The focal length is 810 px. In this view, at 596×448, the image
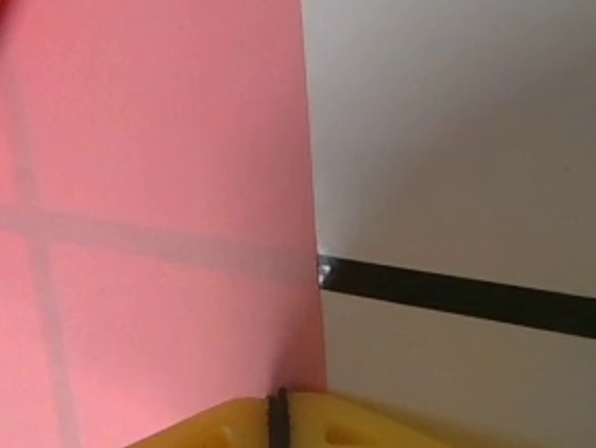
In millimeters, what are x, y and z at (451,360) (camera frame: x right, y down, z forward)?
(15, 13, 83)

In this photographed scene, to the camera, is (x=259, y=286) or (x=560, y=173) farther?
(x=259, y=286)

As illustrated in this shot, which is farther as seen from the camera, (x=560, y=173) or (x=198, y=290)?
(x=198, y=290)

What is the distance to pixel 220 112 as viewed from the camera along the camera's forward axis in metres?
0.086

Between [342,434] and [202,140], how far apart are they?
0.034 metres

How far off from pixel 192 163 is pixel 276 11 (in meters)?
0.021

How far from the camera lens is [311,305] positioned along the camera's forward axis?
0.293ft

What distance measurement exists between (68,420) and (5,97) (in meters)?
0.048

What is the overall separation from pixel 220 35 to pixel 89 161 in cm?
2.6

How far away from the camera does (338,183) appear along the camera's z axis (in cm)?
8.2

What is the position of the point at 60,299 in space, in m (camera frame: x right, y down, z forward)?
(-0.032, 0.010, 0.111)

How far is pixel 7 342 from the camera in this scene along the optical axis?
0.120m

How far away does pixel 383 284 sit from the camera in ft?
0.276

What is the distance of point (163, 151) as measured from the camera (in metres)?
0.092

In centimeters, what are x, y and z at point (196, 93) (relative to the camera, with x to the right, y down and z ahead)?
(-1.1, -1.4, 8.7)

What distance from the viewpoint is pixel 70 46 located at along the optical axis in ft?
0.305

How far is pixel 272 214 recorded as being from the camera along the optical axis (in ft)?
0.287

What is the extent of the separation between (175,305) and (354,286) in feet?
0.083

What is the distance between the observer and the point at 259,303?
9.3 centimetres
